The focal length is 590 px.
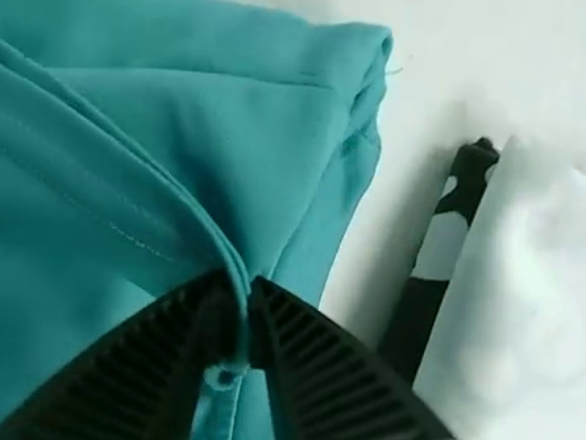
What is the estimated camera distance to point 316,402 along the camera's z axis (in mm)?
93

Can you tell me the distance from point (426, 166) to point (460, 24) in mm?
46

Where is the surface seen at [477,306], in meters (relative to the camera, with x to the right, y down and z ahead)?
(0.049, 0.023, 0.161)

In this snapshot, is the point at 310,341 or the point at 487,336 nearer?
the point at 310,341

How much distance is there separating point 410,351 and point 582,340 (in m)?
0.05

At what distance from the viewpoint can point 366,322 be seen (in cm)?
18.9

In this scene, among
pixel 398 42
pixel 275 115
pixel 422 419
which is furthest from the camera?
pixel 398 42

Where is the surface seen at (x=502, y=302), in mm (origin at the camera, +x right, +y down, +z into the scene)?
(55, 22, 161)

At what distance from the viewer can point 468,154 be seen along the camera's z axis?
183 mm

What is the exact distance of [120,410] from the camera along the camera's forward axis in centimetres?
9.0

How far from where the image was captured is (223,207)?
14.6cm

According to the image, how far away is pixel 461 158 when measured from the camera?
18.4 cm

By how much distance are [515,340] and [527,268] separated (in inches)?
0.77

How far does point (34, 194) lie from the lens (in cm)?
14.4

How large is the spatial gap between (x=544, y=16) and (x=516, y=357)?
0.357ft

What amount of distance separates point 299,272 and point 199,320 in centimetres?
5.4

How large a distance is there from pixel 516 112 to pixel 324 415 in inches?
5.48

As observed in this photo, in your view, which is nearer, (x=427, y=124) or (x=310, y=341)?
(x=310, y=341)

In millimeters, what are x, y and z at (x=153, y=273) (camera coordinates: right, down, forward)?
(-35, 13, 149)

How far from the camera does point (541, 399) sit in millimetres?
166

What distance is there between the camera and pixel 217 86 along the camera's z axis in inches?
5.80

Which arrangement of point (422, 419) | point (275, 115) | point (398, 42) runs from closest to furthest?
point (422, 419), point (275, 115), point (398, 42)

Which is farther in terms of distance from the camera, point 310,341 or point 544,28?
point 544,28
